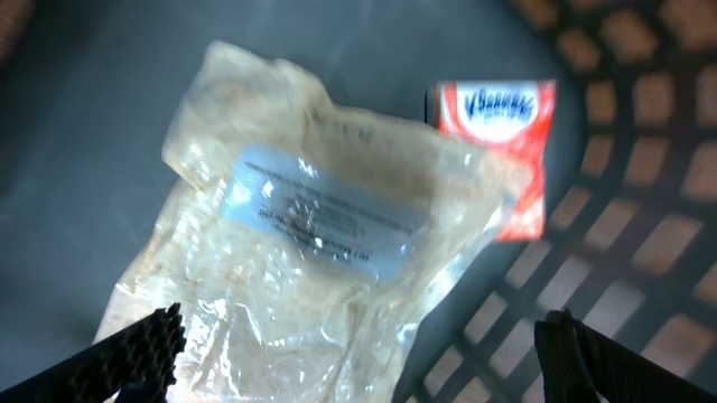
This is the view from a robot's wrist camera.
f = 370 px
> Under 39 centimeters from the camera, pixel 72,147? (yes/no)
yes
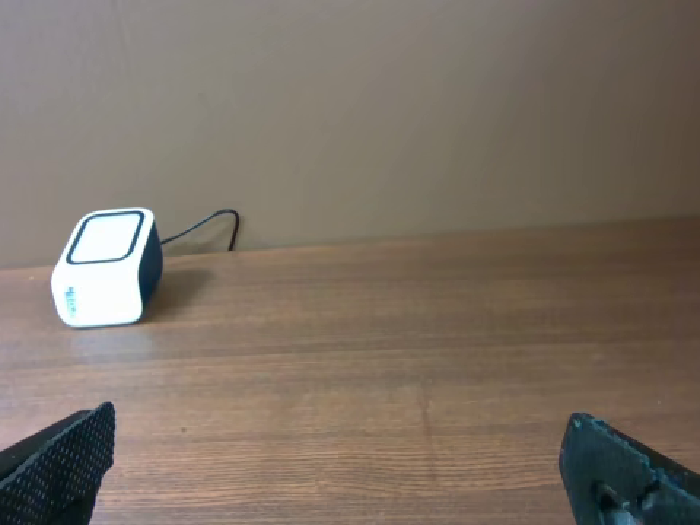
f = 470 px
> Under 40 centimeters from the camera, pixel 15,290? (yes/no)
no
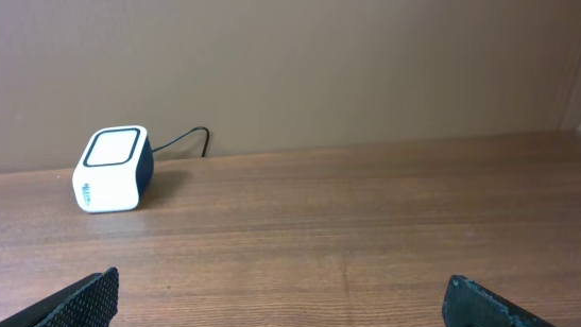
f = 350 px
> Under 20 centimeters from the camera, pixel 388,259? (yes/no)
no
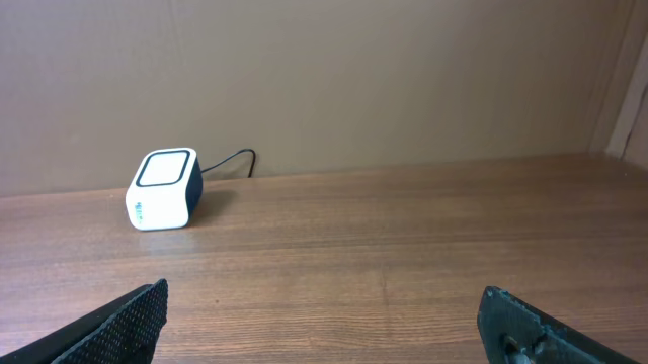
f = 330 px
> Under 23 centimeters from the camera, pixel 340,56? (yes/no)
no
